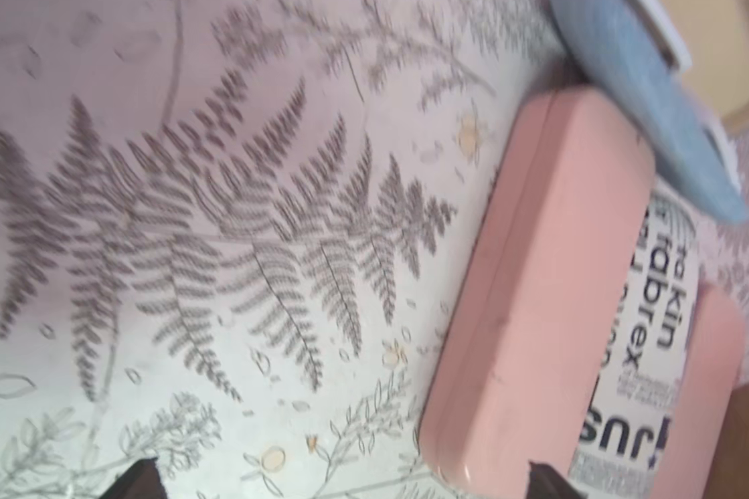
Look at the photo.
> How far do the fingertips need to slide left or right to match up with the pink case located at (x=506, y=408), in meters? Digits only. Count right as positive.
+0.057
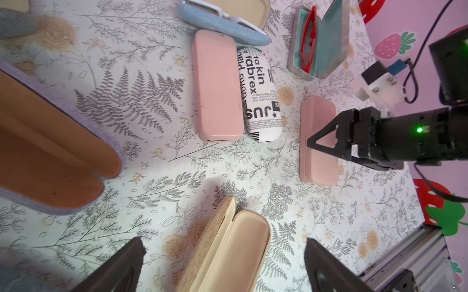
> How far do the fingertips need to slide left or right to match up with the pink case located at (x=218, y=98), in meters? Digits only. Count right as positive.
-0.016
